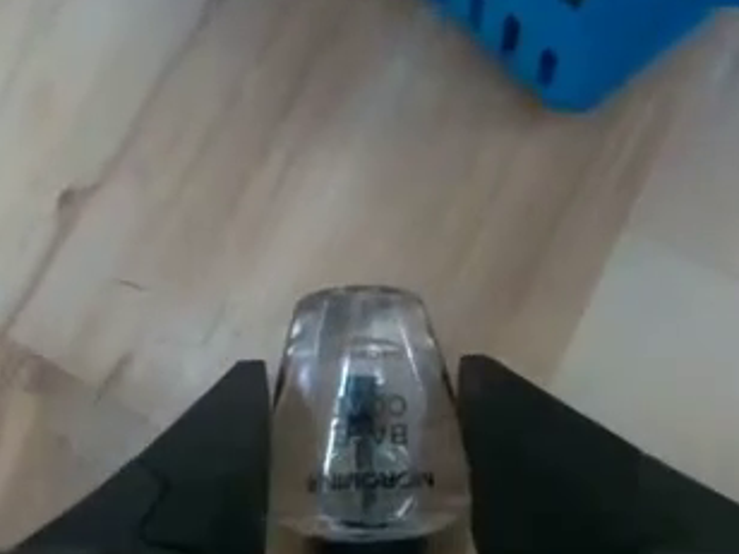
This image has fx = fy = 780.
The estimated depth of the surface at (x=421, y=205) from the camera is 4.6 in.
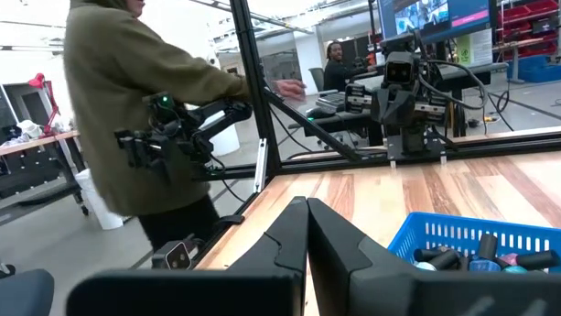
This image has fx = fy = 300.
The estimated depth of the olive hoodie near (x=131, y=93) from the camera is 28.5 in.
